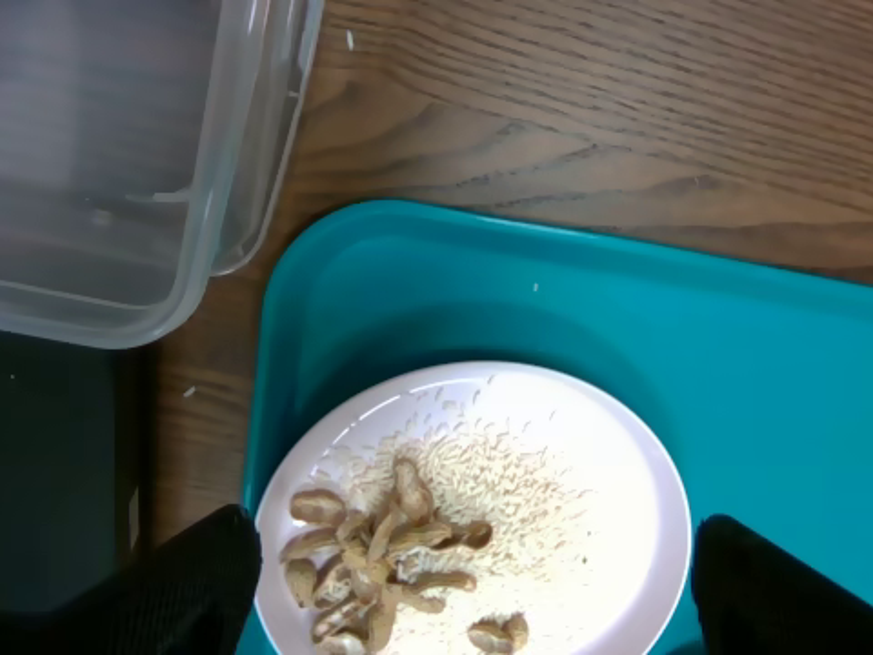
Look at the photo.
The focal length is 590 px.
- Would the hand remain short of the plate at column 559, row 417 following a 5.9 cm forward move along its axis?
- Yes
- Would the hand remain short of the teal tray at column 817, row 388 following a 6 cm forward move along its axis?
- Yes
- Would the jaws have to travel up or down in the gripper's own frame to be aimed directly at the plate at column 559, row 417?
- In the end effector's frame, pointing straight at the plate at column 559, row 417 requires the gripper to move down.
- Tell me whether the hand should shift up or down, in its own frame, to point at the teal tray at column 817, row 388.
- To aim directly at the teal tray at column 817, row 388, the end effector must shift, in its own frame, down.
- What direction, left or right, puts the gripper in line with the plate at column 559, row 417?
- From the hand's current position, the plate at column 559, row 417 is to the right.
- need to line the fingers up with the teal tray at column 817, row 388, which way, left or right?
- To bring the tool in line with the teal tray at column 817, row 388, nudge it right.
